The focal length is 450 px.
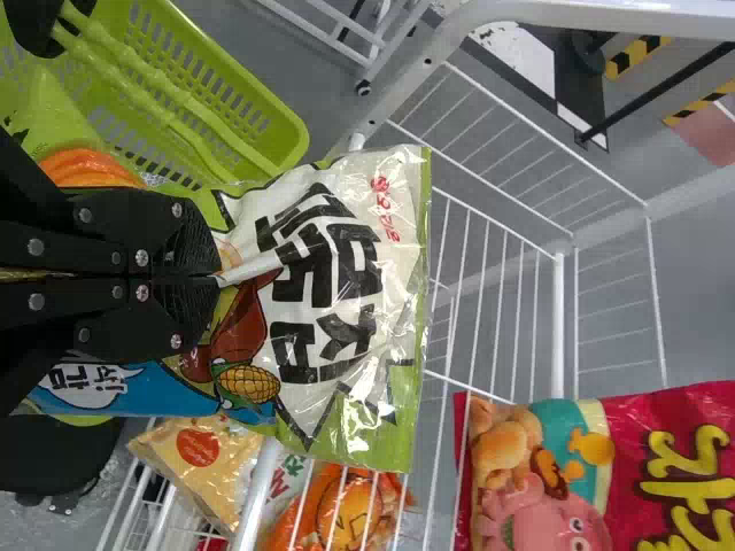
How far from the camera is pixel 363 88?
168.6 centimetres

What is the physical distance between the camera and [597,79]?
291.7 cm

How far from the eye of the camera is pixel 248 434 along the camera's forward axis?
1.517ft

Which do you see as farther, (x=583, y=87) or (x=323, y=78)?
(x=583, y=87)

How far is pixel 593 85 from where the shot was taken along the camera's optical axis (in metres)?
2.85

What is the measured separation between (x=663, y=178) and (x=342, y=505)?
3206mm

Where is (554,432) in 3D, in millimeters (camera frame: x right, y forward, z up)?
(122, 302, -107)

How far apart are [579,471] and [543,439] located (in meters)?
0.03

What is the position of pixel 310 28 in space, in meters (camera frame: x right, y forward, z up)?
(-0.218, 1.579, 0.862)

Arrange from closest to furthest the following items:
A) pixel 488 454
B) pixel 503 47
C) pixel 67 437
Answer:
1. pixel 488 454
2. pixel 67 437
3. pixel 503 47

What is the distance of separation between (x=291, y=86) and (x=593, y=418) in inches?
58.56

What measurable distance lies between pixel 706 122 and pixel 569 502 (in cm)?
396.5

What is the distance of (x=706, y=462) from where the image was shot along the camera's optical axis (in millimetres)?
244

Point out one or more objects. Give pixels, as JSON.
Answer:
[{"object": "Gkobukchip bag", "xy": [332, 277]}]

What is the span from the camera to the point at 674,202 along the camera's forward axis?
38.1 cm

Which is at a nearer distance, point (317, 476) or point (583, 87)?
point (317, 476)

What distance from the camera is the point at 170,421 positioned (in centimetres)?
44.9

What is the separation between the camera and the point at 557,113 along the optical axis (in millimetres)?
2492
